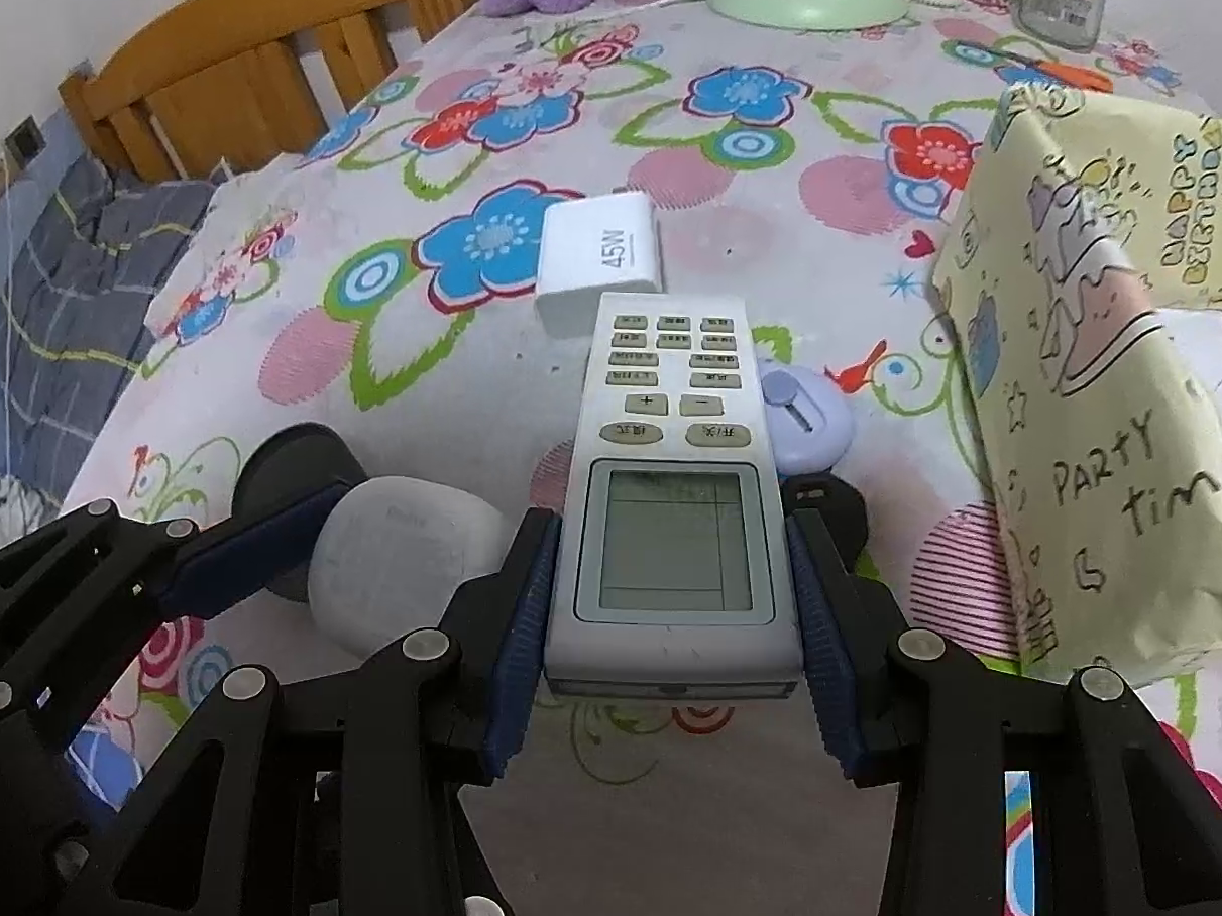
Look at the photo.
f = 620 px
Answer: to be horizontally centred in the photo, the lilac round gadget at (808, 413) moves left.
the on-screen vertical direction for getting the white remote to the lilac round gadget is up
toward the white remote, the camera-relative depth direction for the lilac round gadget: closer
